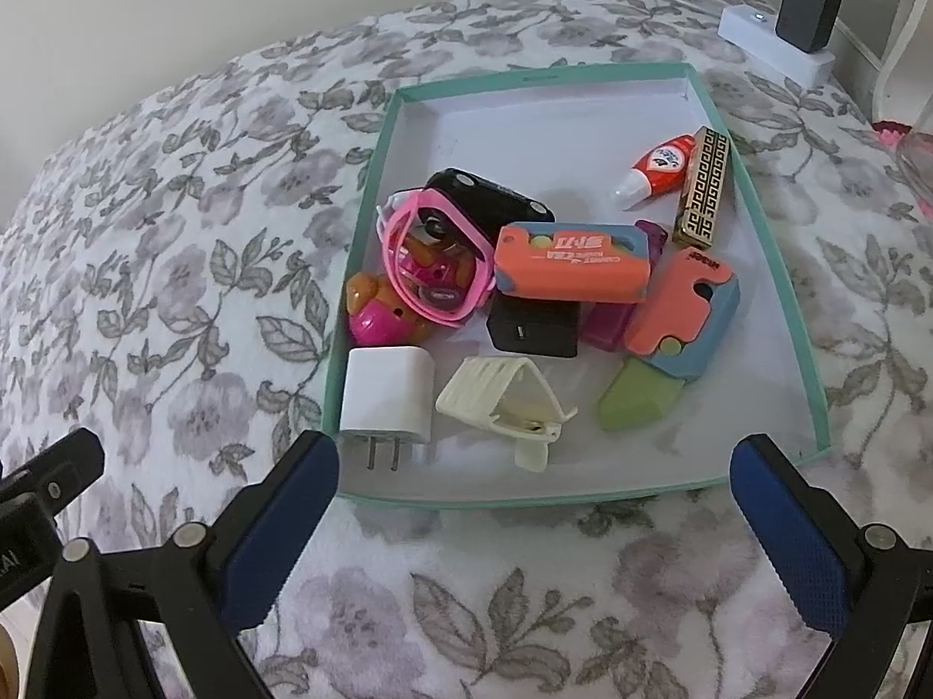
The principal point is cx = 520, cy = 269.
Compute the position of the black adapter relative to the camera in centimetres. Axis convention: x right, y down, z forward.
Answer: 24.0, -24.5, 30.3
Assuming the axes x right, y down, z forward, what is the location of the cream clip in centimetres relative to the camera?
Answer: -1.0, 3.9, 18.0
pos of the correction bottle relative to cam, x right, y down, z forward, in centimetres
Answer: 8.1, -8.0, 27.6
